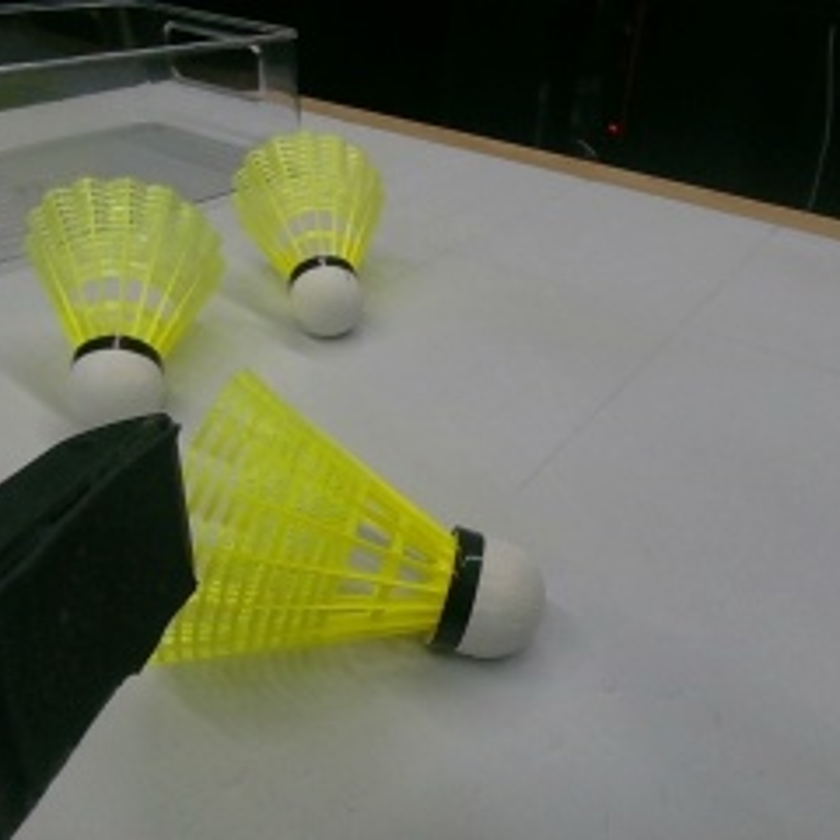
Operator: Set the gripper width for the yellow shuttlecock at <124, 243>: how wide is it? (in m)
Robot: 0.056 m.
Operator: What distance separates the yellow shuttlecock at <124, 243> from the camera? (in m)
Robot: 0.243 m.
